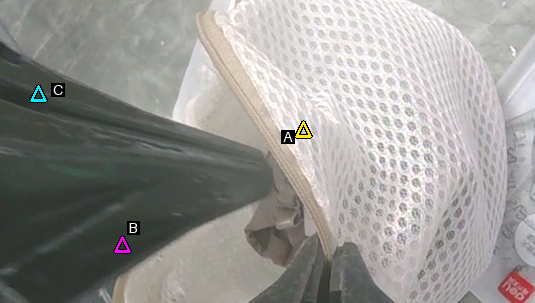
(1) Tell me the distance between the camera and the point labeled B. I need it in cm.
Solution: 16.6
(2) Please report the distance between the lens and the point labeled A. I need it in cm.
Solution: 14.4
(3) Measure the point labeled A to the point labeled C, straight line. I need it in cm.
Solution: 6.9
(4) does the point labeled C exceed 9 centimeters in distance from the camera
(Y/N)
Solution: Y.
